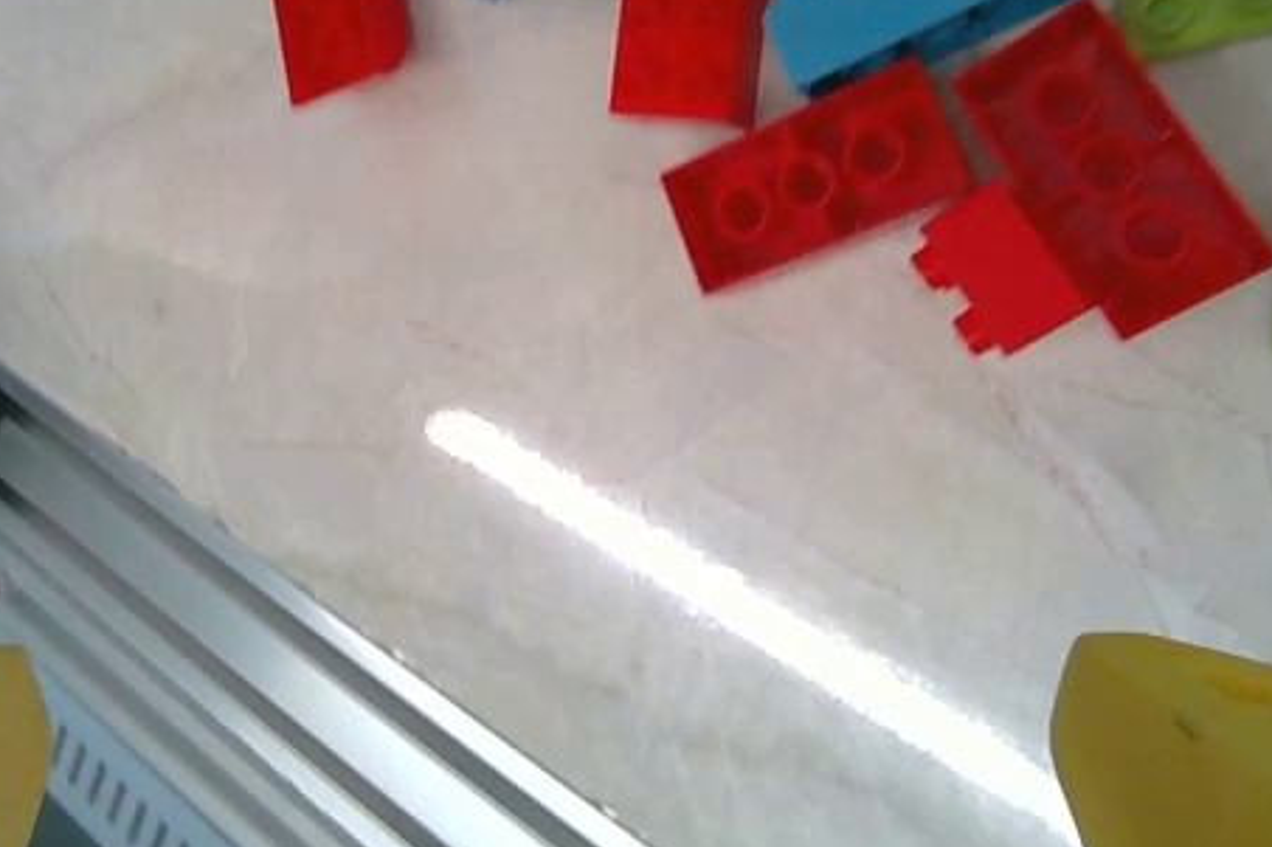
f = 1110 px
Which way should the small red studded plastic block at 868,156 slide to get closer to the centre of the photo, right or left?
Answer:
left
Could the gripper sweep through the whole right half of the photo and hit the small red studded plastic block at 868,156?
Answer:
yes
